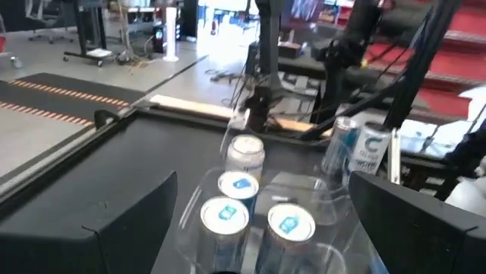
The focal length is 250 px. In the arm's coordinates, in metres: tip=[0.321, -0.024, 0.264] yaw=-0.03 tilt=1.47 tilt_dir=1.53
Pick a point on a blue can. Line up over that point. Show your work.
Blue can: at (238, 186)
Where the gripper would land: below the image
Offset right in the image: about -0.002 m
Offset up in the image: about 0.163 m
Image right, in the arm's axes = (cos(yaw), sin(yaw)) = (cos(-0.03), sin(-0.03)) = (1.000, -0.030)
Image up, in the arm's axes = (-sin(yaw), cos(yaw)) = (0.030, 1.000)
Move = offset right * image right + offset up * image up = -0.002 * (1.000, -0.030) + 0.163 * (0.030, 1.000) = (0.003, 0.163) m
Goal = tip + move = (0.321, -0.024) + (0.003, 0.163) = (0.324, 0.139) m
Distance to move = sqrt(0.003^2 + 0.163^2) = 0.163 m
Lined up before the move (within 0.02 m)? 0.163 >= 0.02, so no
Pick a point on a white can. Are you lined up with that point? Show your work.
White can: at (245, 156)
Where the gripper would land: below the image
Offset right in the image: about 0.009 m
Offset up in the image: about 0.267 m
Image right, in the arm's axes = (cos(yaw), sin(yaw)) = (cos(-0.03), sin(-0.03)) = (1.000, -0.030)
Image up, in the arm's axes = (-sin(yaw), cos(yaw)) = (0.030, 1.000)
Move = offset right * image right + offset up * image up = 0.009 * (1.000, -0.030) + 0.267 * (0.030, 1.000) = (0.017, 0.267) m
Goal = tip + move = (0.321, -0.024) + (0.017, 0.267) = (0.338, 0.243) m
Distance to move = sqrt(0.017^2 + 0.267^2) = 0.268 m
Lined up (within 0.02 m)? 0.268 >= 0.02, so no
